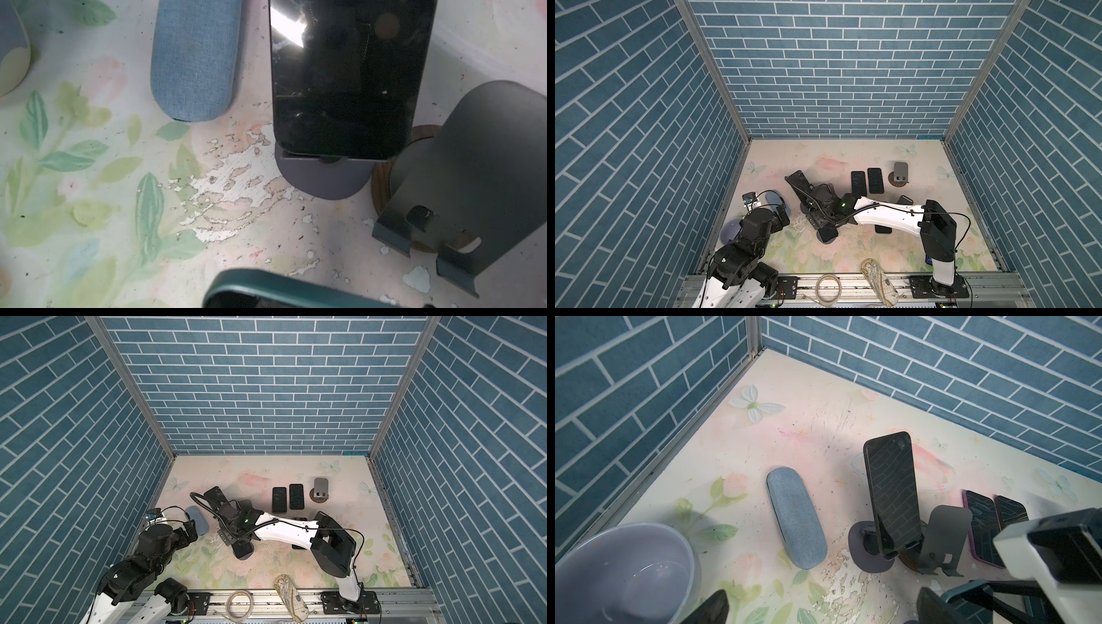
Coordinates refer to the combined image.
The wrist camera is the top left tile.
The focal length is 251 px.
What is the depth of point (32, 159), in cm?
20.8
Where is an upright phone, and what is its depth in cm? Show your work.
Position in the image: (350, 59)
Edges: (271, 53), (427, 53)
Size in pixels = 427 - 271 = 156 px
Real size: about 6.7 cm
Depth = focal length * real size / size in pixels = 251 * 6.7 / 156 = 10.8 cm
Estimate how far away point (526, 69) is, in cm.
21.5
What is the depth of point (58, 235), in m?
0.200
